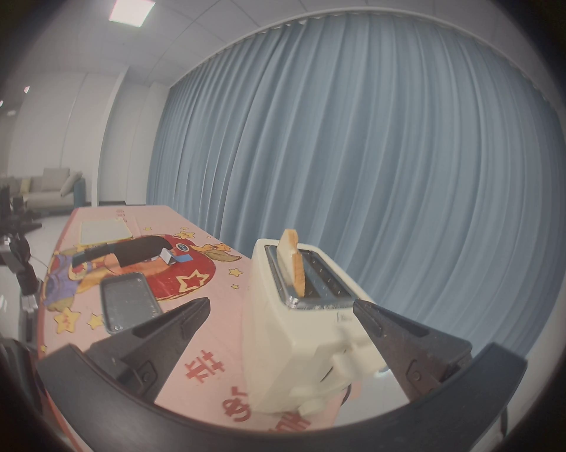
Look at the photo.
the spot at [243, 163] observed depth: 1.114 m
distance camera to the spot at [245, 126]: 1.060 m
the spot at [213, 132] distance from viewpoint: 1.319 m
farther from lens, the spot at [332, 144] or the spot at [169, 274]: the spot at [332, 144]
point-to-point distance the spot at [245, 126]–the spot at [310, 169]: 0.681 m
the spot at [310, 169] z-depth: 0.849 m
camera depth of the spot at [182, 210]: 1.704 m
estimated 3D distance, the spot at [182, 210] to the spot at [332, 144]: 1.811 m
